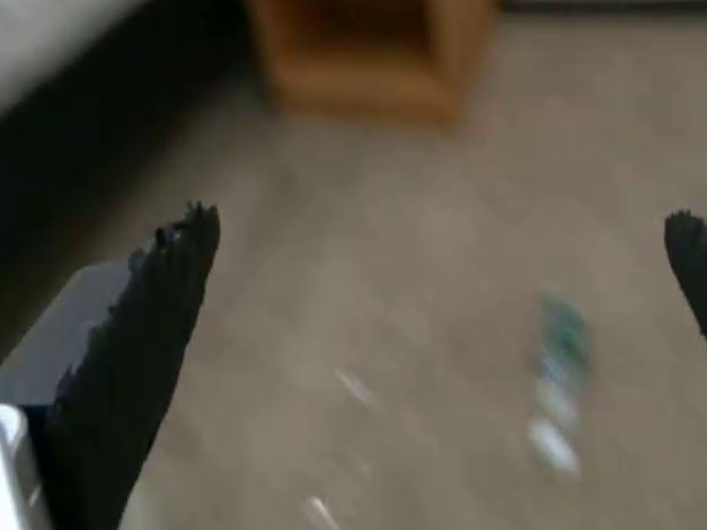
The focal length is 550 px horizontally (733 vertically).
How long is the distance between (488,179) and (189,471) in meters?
0.585

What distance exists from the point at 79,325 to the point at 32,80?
0.860m

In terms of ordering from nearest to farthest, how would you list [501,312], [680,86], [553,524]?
[553,524] < [501,312] < [680,86]

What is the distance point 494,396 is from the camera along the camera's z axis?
27.71 inches

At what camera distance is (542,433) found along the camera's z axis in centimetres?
65.6

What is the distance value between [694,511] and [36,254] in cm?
108.8

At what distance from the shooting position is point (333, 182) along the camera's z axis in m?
1.052

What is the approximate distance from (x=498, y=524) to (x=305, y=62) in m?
0.850

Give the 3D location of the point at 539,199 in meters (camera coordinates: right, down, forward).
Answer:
(0.310, -0.083, 0.888)

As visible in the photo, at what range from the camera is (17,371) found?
0.082m

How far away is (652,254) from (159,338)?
815 millimetres

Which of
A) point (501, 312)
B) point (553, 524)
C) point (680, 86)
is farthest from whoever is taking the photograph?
point (680, 86)

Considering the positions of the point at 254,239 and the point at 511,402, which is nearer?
the point at 511,402

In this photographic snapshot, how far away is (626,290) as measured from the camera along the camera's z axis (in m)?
0.743

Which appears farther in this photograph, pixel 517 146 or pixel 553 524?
pixel 517 146

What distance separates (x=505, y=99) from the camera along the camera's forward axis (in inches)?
42.29

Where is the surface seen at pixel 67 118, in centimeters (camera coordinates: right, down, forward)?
(-44.4, -17.3, 88.6)

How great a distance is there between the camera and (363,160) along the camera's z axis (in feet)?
3.500

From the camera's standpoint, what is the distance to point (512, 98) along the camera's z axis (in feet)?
3.508

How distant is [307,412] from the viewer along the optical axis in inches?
30.13

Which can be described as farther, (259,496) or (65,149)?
(65,149)

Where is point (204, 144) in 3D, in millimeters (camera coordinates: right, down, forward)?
(-327, -203, 1243)

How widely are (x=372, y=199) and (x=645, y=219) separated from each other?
45.4 cm
